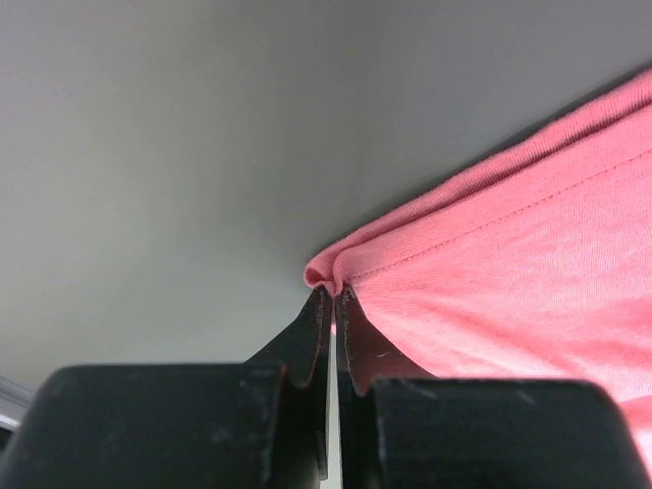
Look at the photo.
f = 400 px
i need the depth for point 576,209 12.5 cm
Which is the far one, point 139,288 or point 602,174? Point 139,288
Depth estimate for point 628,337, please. 16.2 cm
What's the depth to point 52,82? 10.2 cm
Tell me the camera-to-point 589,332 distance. 16.2 cm
